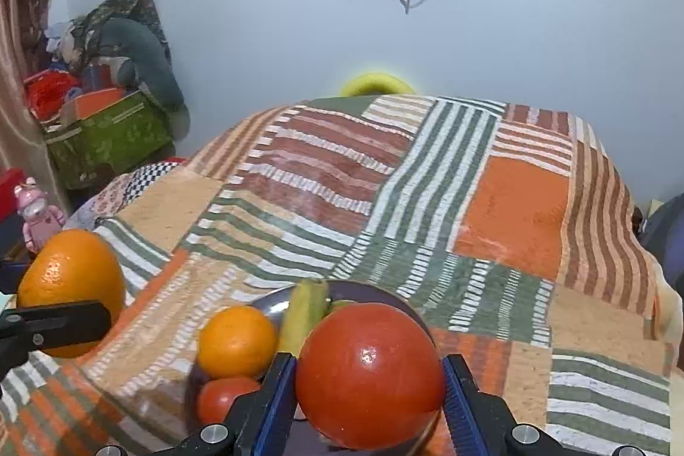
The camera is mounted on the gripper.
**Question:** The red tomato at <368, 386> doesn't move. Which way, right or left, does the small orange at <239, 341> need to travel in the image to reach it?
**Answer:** right

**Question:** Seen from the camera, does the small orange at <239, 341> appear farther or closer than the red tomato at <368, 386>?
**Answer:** farther

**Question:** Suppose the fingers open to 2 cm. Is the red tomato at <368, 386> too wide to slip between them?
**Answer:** yes

